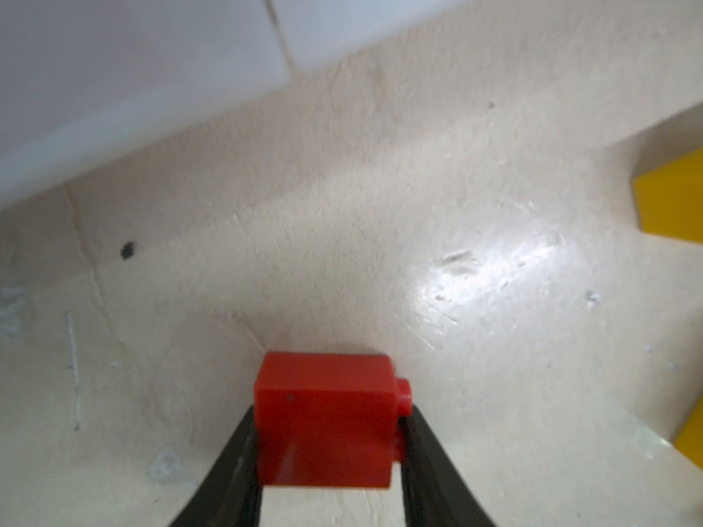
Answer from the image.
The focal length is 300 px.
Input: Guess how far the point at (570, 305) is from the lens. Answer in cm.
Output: 9.0 cm from the camera.
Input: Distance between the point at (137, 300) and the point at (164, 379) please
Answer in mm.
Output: roughly 25 mm
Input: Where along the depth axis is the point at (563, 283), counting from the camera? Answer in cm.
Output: Close to 8.8 cm.
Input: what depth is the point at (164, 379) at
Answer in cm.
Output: Estimated at 9.2 cm.
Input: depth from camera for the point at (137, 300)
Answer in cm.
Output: It's about 8.5 cm away.
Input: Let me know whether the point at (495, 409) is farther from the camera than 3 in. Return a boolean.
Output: True
